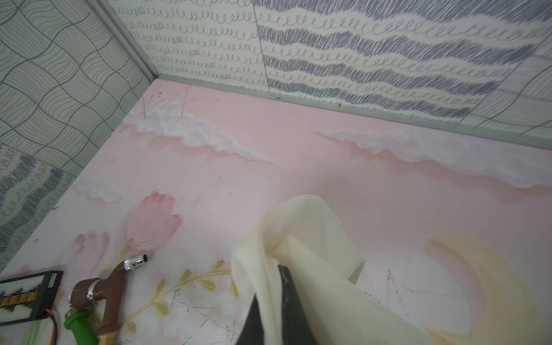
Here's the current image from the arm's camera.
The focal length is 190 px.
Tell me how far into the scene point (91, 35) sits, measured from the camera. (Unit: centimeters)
46.0 cm

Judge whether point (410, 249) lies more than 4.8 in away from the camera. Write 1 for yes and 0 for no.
1

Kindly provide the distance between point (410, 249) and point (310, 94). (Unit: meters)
0.348 m

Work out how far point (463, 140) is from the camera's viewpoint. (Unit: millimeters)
357 mm

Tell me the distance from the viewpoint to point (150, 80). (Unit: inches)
23.8 in

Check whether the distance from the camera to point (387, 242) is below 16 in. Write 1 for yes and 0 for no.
1

